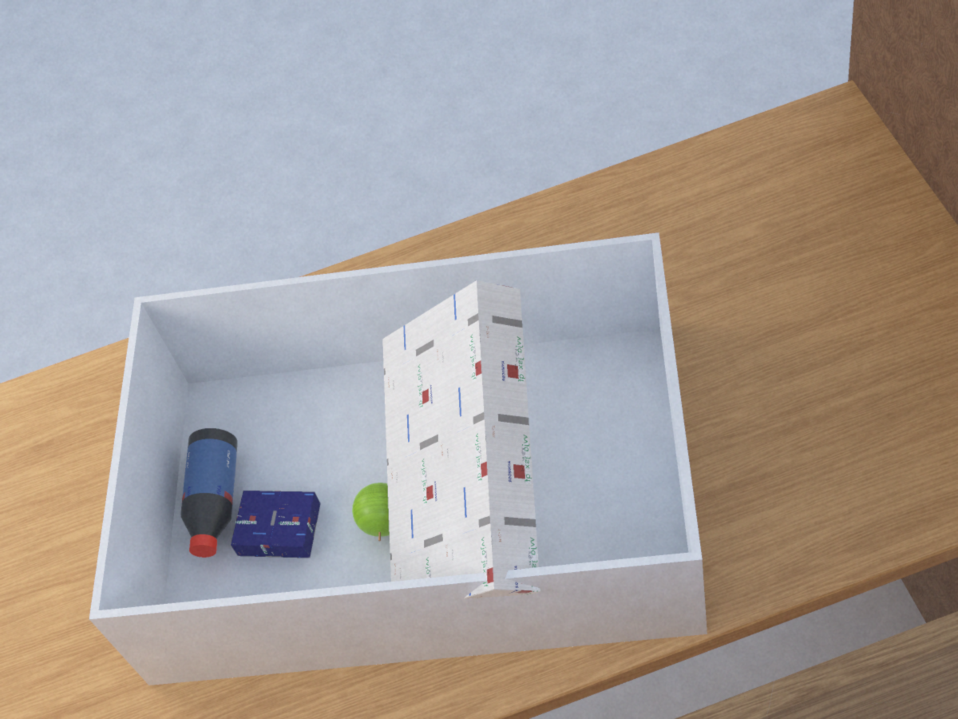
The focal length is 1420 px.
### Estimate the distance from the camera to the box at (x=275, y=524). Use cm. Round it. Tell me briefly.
About 159 centimetres from the camera.

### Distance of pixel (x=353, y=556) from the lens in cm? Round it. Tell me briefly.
Its depth is about 158 centimetres.

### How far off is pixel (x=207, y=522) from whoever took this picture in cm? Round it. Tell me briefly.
Estimated at 158 centimetres.

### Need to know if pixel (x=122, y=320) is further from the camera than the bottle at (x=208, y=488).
Yes

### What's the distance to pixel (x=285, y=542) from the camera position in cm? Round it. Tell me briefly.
157 centimetres or so.

